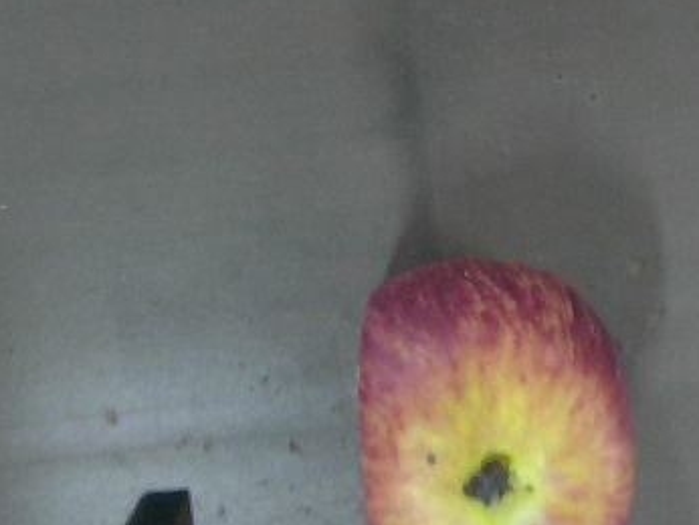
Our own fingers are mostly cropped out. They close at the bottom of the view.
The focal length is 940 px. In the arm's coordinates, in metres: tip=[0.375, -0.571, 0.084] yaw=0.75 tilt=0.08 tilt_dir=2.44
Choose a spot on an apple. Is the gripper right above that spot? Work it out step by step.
Apple: pixel (495, 429)
Where the gripper would land: (467, 468)
Offset right in the picture ≈ 0.006 m
Offset up in the picture ≈ 0.008 m
Picture right, in the arm's axes = (cos(yaw), sin(yaw)) = (cos(0.75), sin(0.75)) = (0.732, 0.682)
Picture up, in the arm's axes = (-sin(yaw), cos(yaw)) = (-0.682, 0.732)
Move = offset right × picture right + offset up × picture up = 0.006 × (0.732, 0.682) + 0.008 × (-0.682, 0.732) = (-0.001, 0.010) m
Target = tip + move = (0.375, -0.571) + (-0.001, 0.010) = (0.374, -0.561) m
Length of the move = √((-0.001)² + 0.010²) = 0.010 m
Lined up (within 0.02 m)? 0.010 < 0.02, so yes
